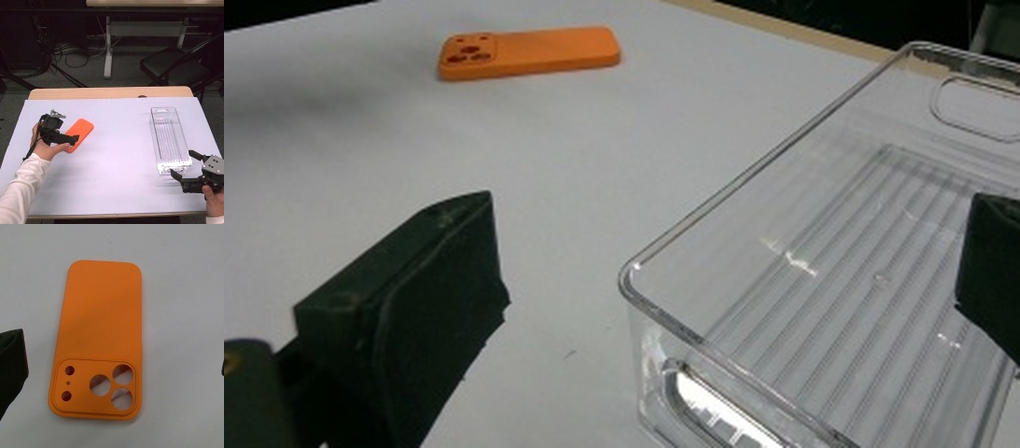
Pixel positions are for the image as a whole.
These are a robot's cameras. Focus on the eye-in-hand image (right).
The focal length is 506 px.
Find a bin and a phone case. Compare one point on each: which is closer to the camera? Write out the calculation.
Bin: at (875, 251), depth ≈ 26.0 cm
Phone case: at (529, 52), depth ≈ 43.4 cm
Comparison: 26.0 < 43.4
Answer: bin
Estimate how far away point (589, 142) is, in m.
0.34
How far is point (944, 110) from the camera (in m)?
0.32
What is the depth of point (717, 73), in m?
0.43
